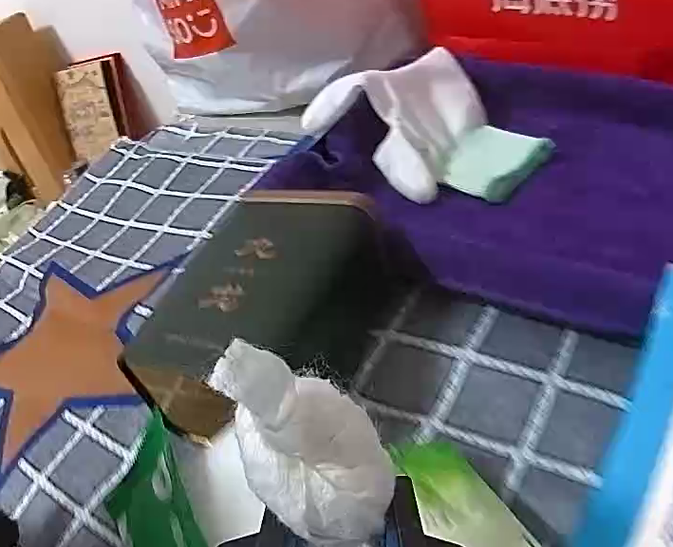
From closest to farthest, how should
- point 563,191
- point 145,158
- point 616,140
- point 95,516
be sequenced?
1. point 95,516
2. point 563,191
3. point 616,140
4. point 145,158

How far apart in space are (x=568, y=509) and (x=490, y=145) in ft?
0.816

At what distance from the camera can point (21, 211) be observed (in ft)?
3.560

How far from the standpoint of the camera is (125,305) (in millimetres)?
361

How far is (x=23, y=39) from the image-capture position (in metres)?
0.824

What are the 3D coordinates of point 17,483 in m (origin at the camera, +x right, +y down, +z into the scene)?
(-0.177, 0.111, 0.273)

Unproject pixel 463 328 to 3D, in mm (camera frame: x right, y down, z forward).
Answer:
(62, 26, 281)

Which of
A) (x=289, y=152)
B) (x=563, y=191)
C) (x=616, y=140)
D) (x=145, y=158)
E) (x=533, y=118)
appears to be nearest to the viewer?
(x=563, y=191)

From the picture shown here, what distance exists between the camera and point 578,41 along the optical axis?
380mm

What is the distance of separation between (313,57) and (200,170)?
0.131 m

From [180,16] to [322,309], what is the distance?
33.5 cm

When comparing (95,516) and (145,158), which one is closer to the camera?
(95,516)

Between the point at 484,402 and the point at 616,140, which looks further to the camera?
the point at 616,140

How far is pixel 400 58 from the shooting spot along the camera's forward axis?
48.1 centimetres

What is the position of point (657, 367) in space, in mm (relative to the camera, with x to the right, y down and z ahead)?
(109, 29, 175)

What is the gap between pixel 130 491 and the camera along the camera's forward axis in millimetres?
207

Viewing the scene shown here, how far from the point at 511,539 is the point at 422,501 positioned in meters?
0.033

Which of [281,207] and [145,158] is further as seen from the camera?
[145,158]

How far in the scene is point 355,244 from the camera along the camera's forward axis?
266 mm

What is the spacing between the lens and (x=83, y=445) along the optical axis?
0.282 meters

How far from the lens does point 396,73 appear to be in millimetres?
381

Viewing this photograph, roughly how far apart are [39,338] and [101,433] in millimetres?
117

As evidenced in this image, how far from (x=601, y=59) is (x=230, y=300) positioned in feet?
1.056
